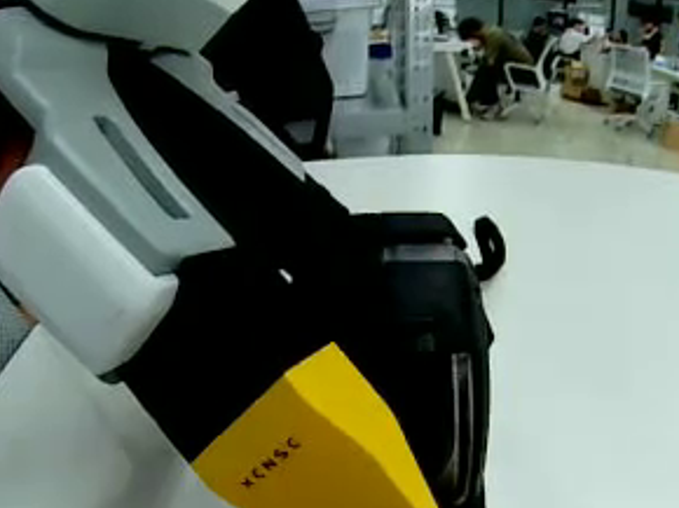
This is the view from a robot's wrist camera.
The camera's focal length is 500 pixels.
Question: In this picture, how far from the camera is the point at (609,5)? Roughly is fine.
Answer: About 181 inches.

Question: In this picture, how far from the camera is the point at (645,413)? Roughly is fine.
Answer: About 6 inches.

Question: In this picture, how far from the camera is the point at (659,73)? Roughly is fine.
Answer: About 145 inches.

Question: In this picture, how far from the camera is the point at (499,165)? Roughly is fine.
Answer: About 19 inches.

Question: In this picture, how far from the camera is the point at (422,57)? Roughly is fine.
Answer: About 34 inches.

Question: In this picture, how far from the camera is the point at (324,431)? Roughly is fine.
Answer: About 3 inches.

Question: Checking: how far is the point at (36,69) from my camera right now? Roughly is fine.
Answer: About 3 inches.

